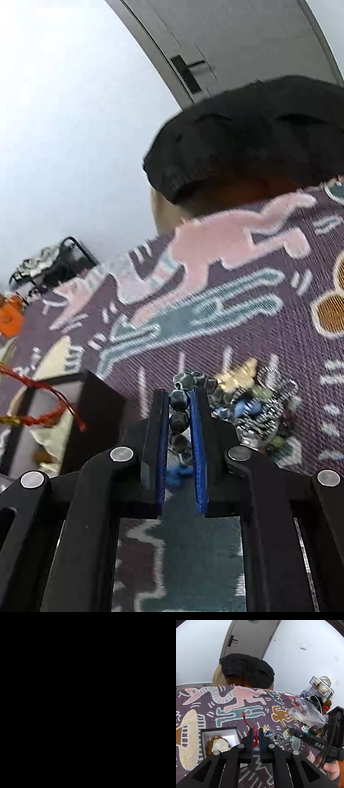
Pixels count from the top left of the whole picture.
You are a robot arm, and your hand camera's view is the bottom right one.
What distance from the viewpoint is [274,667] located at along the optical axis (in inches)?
51.31

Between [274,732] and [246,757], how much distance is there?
0.256 meters

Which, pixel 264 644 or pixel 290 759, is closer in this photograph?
pixel 290 759

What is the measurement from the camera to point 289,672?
1052mm

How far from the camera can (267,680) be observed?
63.8 centimetres

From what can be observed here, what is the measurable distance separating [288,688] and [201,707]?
1.098 meters

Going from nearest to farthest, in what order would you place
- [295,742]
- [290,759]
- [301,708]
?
[290,759] < [295,742] < [301,708]

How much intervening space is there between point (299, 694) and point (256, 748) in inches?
36.65

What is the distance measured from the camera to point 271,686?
2.245 ft

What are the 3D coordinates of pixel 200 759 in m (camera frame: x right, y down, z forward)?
(-0.166, 0.153, 0.131)

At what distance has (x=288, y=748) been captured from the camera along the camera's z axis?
0.914 ft

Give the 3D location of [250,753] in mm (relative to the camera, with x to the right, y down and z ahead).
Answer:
(-9, 48, 66)

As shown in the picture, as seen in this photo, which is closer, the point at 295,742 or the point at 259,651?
the point at 295,742

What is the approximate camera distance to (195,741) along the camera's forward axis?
0.536 feet

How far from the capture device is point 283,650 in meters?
1.078

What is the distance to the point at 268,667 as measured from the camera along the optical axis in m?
0.650

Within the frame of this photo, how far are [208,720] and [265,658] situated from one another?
1651mm
